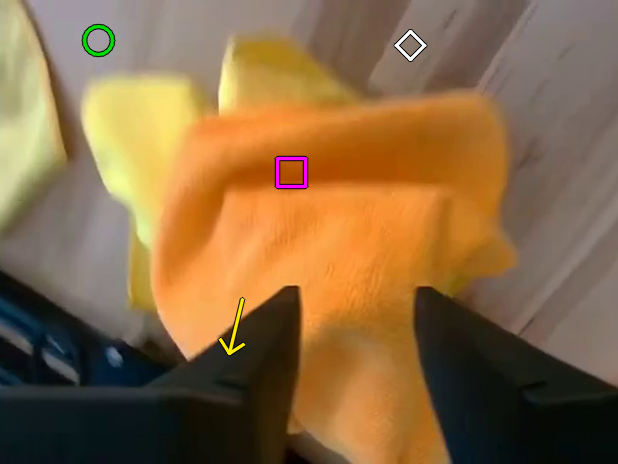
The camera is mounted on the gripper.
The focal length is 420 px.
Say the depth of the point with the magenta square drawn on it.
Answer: 0.150 meters
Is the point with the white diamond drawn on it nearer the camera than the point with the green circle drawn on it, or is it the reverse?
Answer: the point with the white diamond drawn on it
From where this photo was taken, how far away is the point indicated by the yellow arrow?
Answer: 0.070 meters
